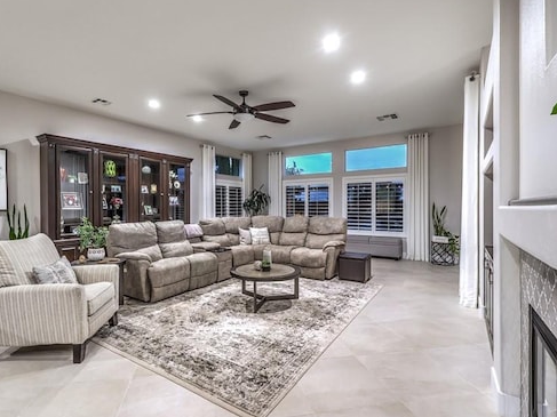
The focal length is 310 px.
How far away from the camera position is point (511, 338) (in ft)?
6.48

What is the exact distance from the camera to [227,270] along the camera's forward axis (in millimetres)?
5019

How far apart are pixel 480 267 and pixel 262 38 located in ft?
11.7

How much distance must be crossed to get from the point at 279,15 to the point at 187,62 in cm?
131

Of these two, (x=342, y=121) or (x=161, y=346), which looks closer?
(x=161, y=346)

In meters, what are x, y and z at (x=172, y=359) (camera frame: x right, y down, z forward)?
(-0.86, 1.21, 2.36)

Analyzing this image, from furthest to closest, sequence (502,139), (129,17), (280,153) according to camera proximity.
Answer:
(280,153) → (129,17) → (502,139)

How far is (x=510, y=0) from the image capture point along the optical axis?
1999mm

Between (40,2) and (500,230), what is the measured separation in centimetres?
367

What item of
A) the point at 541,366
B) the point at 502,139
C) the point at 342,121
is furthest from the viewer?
the point at 342,121

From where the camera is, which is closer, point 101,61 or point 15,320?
point 15,320

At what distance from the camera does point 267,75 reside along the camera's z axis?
3.87 m

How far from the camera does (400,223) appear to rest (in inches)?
294

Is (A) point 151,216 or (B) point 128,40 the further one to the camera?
(A) point 151,216

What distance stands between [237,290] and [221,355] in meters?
1.92

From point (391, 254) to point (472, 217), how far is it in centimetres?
323

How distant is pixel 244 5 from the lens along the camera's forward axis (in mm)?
2479

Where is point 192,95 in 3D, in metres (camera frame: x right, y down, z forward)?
(-1.29, -1.67, 4.41)

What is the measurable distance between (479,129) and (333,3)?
98.4 inches

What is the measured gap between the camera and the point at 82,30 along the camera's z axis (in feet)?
8.81

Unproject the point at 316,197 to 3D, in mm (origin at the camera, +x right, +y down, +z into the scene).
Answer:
(960, -307, 8417)

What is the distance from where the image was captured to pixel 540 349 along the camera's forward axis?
1.55m

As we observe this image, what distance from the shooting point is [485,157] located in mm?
3608
